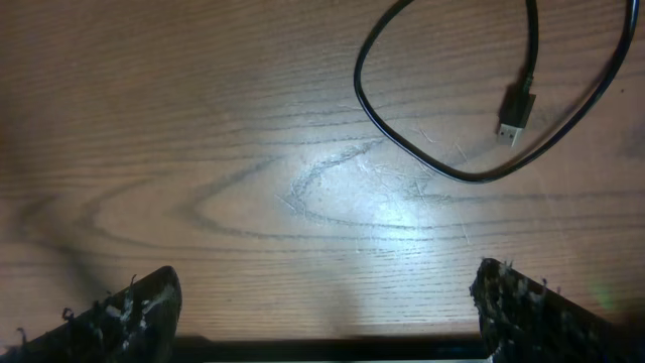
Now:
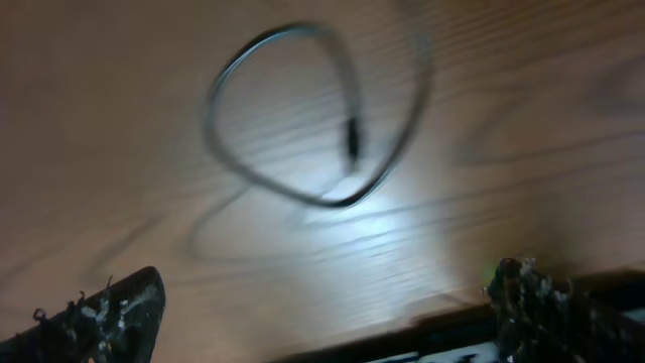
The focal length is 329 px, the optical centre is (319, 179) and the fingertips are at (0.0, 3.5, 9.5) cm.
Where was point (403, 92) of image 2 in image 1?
[593, 57]
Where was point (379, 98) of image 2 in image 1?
[562, 61]
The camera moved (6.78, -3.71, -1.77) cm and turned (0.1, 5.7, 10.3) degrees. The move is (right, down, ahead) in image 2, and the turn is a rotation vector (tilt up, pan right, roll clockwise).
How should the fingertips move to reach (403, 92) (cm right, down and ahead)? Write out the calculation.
Match in image 1: (593, 57)
Lens distortion: small
With the camera's turn undone = (593, 57) rotated by (-0.1, -5.7, -10.3) degrees = (518, 25)
Disparity in x = 518 - 403 = 115 px
Pixels from centre = 518 - 319 = 199 px
Depth = (focal length × move right - pixels from centre × move ahead) / disparity = (329 × 6.78 - 199 × (-1.77)) / 115 = (2230.62 - (-352.23)) / 115 = 2582.85 / 115 = 22.5 cm
Right of the camera = (x - centre x) × depth / focal length = (403 - 319) × 22.5 / 329 = 5.7 cm
Down from the camera = (y - centre y) × depth / focal length = (92 - 179) × 22.5 / 329 = -5.9 cm
From the fingertips = (right, down, depth) - fingertips = (5.7, -5.9, 22.5) - (0.0, 3.5, 9.5) = (5.7, -9.4, 13.0) cm
Would the fingertips close on that exact spot? no
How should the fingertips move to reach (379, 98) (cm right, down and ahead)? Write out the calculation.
Match in image 1: (562, 61)
Lens distortion: small
With the camera's turn undone = (562, 61) rotated by (-0.1, -5.7, -10.3) degrees = (492, 33)
Disparity in x = 492 - 379 = 113 px
Pixels from centre = 492 - 319 = 173 px
Depth = (focal length × move right - pixels from centre × move ahead) / disparity = (329 × 6.78 - 173 × (-1.77)) / 113 = (2230.62 - (-306.21)) / 113 = 2536.83 / 113 = 22.4 cm
Right of the camera = (x - centre x) × depth / focal length = (379 - 319) × 22.4 / 329 = 4.1 cm
Down from the camera = (y - centre y) × depth / focal length = (98 - 179) × 22.4 / 329 = -5.5 cm
From the fingertips = (right, down, depth) - fingertips = (4.1, -5.5, 22.4) - (0.0, 3.5, 9.5) = (4.1, -9.0, 12.9) cm
Would the fingertips close on that exact spot? no
